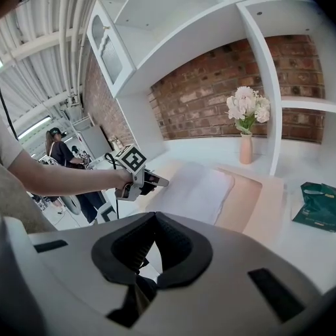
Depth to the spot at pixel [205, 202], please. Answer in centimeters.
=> ~30.3 centimeters
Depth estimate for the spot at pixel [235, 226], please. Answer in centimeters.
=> ~21.2 centimeters
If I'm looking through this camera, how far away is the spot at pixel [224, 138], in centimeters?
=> ~48.6 centimeters
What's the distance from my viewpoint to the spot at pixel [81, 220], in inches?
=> ~62.4 inches
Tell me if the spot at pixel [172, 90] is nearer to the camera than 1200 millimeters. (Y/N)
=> Y
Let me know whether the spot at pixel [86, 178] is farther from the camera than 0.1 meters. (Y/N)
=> Y
